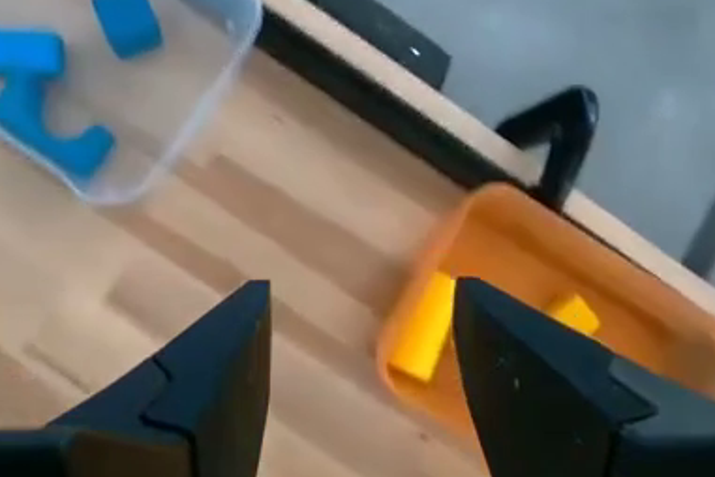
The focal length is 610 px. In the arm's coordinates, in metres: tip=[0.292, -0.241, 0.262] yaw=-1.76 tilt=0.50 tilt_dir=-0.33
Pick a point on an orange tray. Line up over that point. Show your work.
Orange tray: at (582, 265)
Where the gripper would land: (294, 290)
Offset right in the image: about 0.177 m
Offset up in the image: about 0.016 m
Image right, in the arm's axes = (cos(yaw), sin(yaw)) = (cos(-1.76), sin(-1.76)) = (-0.188, -0.982)
Image up, in the arm's axes = (-sin(yaw), cos(yaw)) = (0.982, -0.188)
Move = offset right * image right + offset up * image up = 0.177 * (-0.188, -0.982) + 0.016 * (0.982, -0.188) = (-0.018, -0.177) m
Target = tip + move = (0.292, -0.241) + (-0.018, -0.177) = (0.274, -0.418) m
Length of the move = sqrt((-0.018)^2 + (-0.177)^2) = 0.178 m
Lined up before the move (within 0.02 m)? 0.178 >= 0.02, so no
